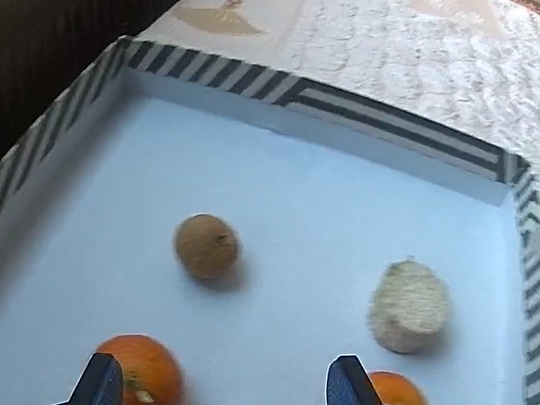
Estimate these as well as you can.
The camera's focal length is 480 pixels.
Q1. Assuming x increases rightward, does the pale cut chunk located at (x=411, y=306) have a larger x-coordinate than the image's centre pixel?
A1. Yes.

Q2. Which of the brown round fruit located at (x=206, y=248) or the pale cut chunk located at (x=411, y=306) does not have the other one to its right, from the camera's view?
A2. The pale cut chunk.

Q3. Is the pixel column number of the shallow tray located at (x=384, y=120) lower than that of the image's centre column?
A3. No.

